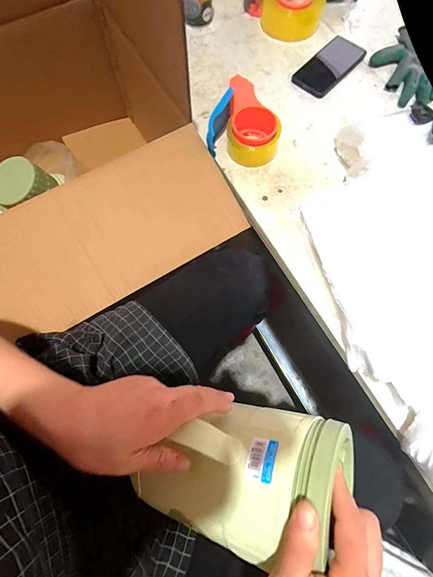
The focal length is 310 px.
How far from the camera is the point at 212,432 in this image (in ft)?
0.94

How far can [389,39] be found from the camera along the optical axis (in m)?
0.68

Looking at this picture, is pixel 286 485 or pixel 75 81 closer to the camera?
pixel 286 485

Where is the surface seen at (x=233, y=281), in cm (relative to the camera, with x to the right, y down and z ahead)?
(2.4, -1.0, 43.8)

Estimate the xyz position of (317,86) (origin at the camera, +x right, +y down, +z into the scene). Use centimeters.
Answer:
(20.7, -41.7, 63.9)

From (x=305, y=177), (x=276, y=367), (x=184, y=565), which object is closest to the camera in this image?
(x=184, y=565)

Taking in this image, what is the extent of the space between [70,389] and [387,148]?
0.59 meters

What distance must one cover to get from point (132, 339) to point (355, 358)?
0.32m

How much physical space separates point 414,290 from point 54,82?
1106 millimetres

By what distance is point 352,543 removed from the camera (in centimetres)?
21.8

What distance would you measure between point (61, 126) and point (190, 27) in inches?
25.96

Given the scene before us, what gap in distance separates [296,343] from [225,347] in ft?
0.81

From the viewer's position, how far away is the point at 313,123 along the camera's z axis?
608 mm

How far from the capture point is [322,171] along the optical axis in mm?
566

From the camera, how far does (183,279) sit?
0.48 metres

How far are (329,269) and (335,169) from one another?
20.6 cm

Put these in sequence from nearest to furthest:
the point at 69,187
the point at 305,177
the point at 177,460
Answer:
the point at 177,460, the point at 69,187, the point at 305,177

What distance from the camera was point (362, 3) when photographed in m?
0.71

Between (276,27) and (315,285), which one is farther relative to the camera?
(276,27)

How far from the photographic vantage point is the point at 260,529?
0.25 m

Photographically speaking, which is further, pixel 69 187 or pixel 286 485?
pixel 69 187

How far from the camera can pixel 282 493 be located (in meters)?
0.24

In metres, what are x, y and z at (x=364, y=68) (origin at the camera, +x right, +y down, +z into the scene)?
(0.310, -0.462, 0.651)
